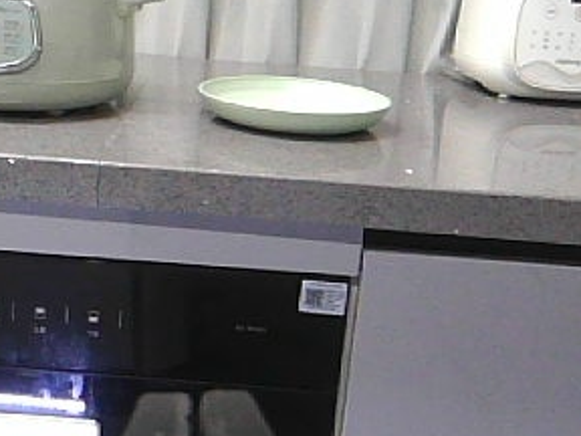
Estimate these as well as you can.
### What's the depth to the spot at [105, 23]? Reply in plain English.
Close to 94.5 centimetres.

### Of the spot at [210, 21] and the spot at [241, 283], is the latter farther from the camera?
no

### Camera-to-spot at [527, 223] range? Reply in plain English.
84.3 centimetres.

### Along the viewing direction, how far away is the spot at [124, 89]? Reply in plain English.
The spot at [124, 89] sits about 100.3 centimetres away.

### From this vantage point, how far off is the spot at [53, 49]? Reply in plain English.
Around 90.8 centimetres.

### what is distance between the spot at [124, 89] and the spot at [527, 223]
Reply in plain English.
Looks like 41.8 centimetres.

